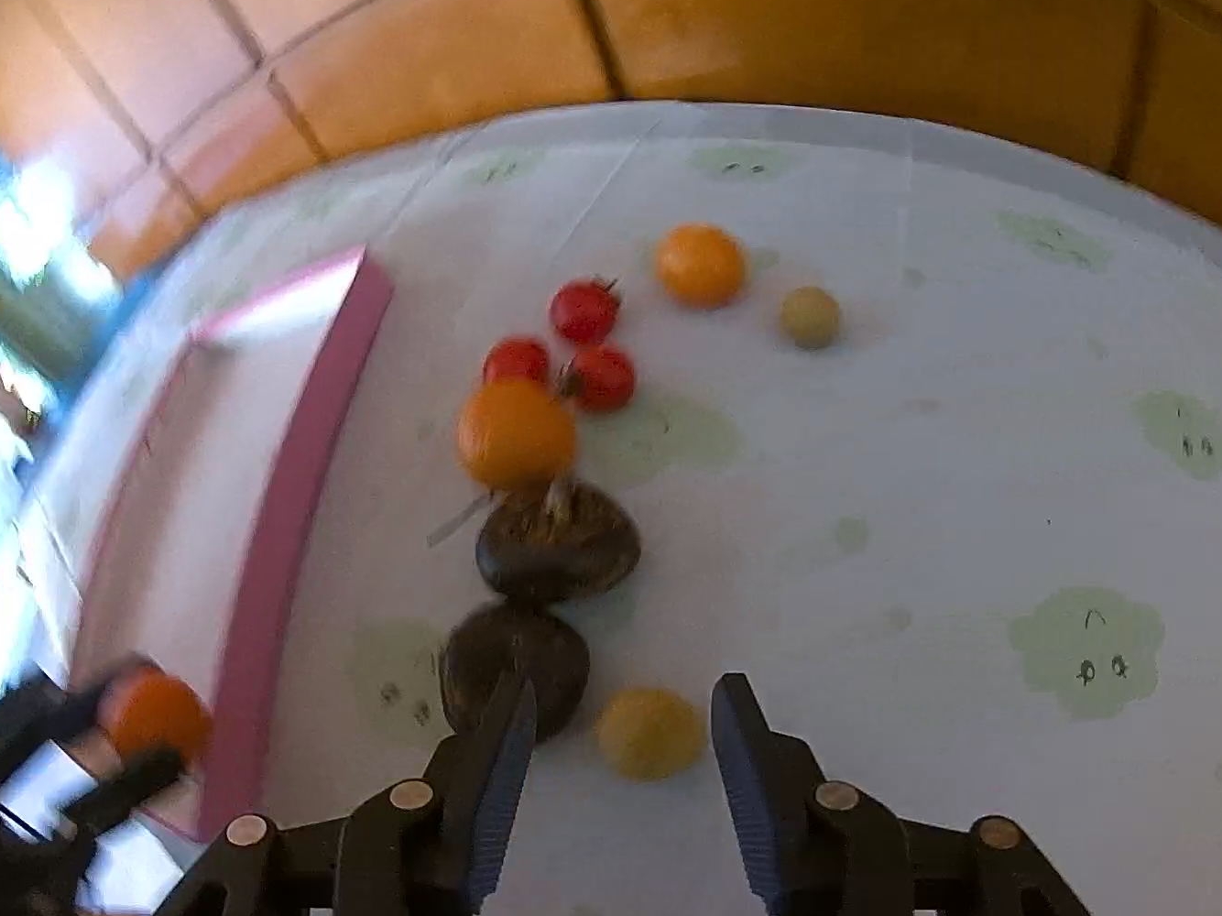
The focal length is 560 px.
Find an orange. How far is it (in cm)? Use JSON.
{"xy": [514, 433], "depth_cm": 17.5}
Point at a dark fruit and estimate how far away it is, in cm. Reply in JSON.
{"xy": [504, 640], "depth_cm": 15.6}
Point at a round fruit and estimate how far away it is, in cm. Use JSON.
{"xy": [697, 259], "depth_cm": 20.2}
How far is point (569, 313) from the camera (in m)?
0.214
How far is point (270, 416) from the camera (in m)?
0.263
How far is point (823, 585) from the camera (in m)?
0.164
